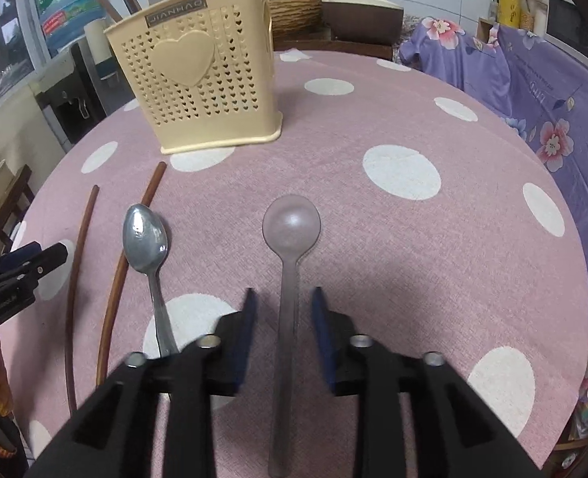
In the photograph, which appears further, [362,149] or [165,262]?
[362,149]

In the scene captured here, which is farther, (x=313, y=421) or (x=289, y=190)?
(x=289, y=190)

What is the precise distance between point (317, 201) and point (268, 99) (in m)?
0.10

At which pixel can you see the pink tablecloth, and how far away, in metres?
(404,254), 0.144 metres

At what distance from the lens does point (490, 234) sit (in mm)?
146

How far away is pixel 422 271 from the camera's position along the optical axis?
137mm

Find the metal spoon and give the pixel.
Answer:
[145,238]

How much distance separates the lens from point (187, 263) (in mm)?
151

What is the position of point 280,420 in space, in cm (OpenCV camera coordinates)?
(-0.6, 8.9, 9.7)

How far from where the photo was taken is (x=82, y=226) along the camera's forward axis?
18.0 cm

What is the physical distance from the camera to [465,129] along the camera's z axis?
22.8cm

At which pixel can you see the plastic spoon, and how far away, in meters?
(290, 254), 0.148 meters

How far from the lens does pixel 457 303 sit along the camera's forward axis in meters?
0.12

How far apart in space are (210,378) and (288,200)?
12.9 cm

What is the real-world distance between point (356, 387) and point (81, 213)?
29.1 centimetres

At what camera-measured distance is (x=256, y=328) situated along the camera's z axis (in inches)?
4.97

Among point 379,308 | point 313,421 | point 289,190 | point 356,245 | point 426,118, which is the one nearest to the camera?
point 313,421

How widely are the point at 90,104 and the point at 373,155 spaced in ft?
3.13

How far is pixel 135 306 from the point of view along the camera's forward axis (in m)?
0.14

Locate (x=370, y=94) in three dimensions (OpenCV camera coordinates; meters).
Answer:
(0.103, -0.189, 0.276)
